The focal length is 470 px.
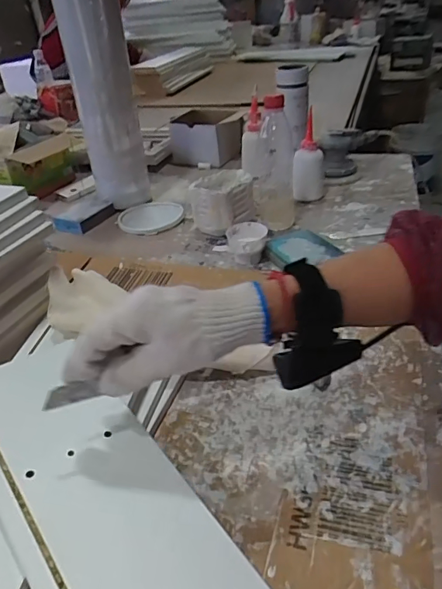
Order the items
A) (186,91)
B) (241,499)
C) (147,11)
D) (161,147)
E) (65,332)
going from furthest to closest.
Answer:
1. (147,11)
2. (186,91)
3. (161,147)
4. (65,332)
5. (241,499)

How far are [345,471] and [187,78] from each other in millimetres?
1952

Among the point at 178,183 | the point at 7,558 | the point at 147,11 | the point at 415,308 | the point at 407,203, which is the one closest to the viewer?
the point at 7,558

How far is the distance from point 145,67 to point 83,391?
180.4cm

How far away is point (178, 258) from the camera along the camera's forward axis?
768mm

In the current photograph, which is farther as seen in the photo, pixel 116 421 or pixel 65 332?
pixel 65 332

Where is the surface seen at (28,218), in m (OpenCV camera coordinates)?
(-0.211, -0.083, 0.515)

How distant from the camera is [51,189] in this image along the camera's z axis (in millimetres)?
1072

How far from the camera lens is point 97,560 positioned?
0.308m

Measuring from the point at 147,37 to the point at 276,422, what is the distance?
2498 millimetres

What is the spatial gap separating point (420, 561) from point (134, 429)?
0.793 ft

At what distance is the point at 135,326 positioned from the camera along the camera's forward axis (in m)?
0.327

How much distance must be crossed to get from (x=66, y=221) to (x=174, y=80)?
4.243ft

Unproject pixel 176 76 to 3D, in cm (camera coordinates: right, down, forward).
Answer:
(-18.9, -92.3, 198.7)

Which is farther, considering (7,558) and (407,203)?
(407,203)

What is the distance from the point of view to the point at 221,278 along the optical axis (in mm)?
694

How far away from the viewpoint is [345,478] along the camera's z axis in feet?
1.356

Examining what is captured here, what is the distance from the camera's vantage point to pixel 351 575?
0.348 metres

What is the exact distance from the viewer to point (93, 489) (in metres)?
0.345

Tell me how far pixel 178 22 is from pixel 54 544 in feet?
9.007

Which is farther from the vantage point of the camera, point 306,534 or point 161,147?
point 161,147

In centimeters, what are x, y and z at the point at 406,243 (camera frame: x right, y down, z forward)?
(14.4, -4.0, 36.6)

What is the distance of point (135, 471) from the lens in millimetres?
361
